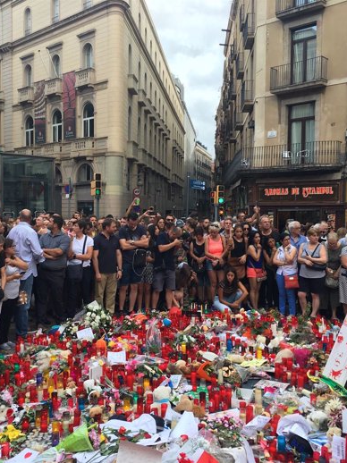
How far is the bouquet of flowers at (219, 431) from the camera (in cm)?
404.7
